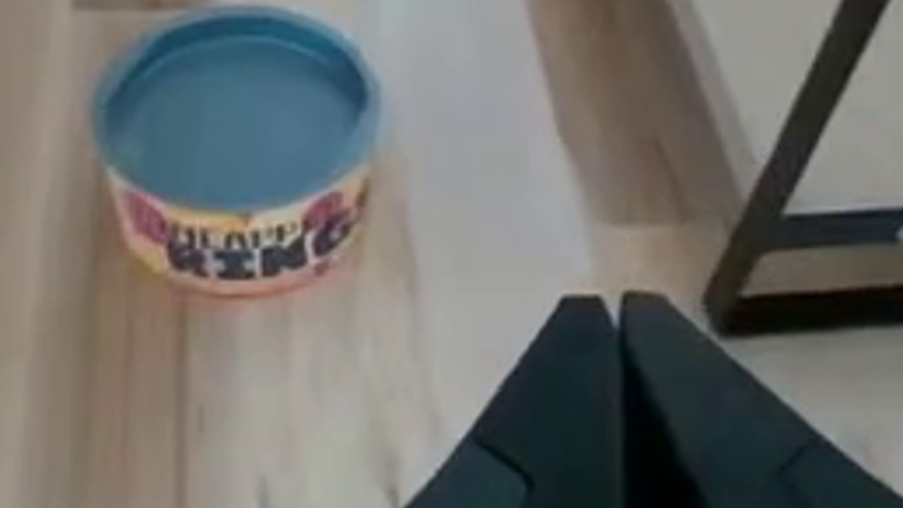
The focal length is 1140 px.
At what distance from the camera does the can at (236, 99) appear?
Roughly 10.2 in.
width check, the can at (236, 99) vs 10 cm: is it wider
no
